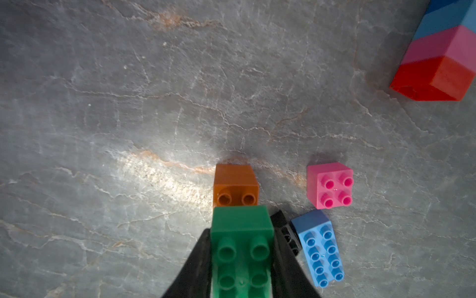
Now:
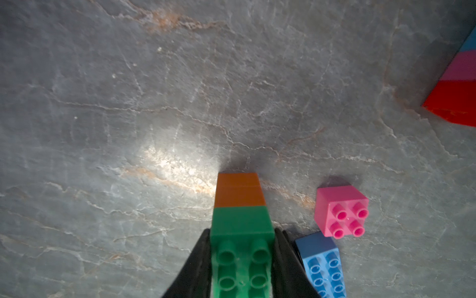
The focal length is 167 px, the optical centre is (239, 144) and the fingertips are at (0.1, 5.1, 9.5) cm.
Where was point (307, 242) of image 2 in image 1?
[302, 219]
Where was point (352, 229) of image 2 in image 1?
[340, 199]
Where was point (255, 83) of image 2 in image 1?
[246, 70]
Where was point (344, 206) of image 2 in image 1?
[331, 176]
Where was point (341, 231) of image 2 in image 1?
[330, 201]
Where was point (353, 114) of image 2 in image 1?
[332, 95]
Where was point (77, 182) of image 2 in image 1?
[87, 166]
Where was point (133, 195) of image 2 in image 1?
[138, 178]
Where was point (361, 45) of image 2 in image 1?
[331, 37]
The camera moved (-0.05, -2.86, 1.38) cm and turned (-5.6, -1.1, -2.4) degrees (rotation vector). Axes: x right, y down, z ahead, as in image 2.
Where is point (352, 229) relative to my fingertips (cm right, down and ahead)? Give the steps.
Same point in image 1: (340, 199)
Lens distortion: small
With the camera's turn undone = (340, 199) rotated by (5.6, 1.1, 2.4) degrees = (339, 186)
Parallax in y = 186 - 229 = -43 px
Pixels from centre = 186 - 144 = 42 px
Depth = (focal length * move down - pixels from centre * move ahead) / parallax = (167 * (-2.86) - 42 * 1.38) / (-43) = (-477.62 - 57.96) / (-43) = -535.58 / (-43) = 12.5 cm
Right of the camera: about 8.5 cm
Down from the camera: about 5.9 cm
From the fingertips = (right, down, depth) - fingertips = (8.5, 5.9, 12.5) - (0.1, 5.1, 9.5) = (8.4, 0.8, 3.0) cm
Between the fingers? no
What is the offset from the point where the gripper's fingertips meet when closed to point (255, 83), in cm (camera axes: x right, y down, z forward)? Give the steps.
Same point in image 1: (246, 70)
Lens distortion: small
With the camera's turn undone = (246, 70) rotated by (5.6, 1.1, 2.4) degrees = (253, 50)
Parallax in y = 50 - 83 = -33 px
Pixels from centre = 50 - 144 = -94 px
Depth = (focal length * move down - pixels from centre * move ahead) / parallax = (167 * (-2.86) - (-94) * 1.38) / (-33) = (-477.62 - (-129.72)) / (-33) = -347.9 / (-33) = 10.5 cm
Right of the camera: about 1.0 cm
Down from the camera: about -3.6 cm
From the fingertips = (right, down, depth) - fingertips = (1.0, -3.6, 10.5) - (0.1, 5.1, 9.5) = (0.9, -8.7, 1.0) cm
Between the fingers? no
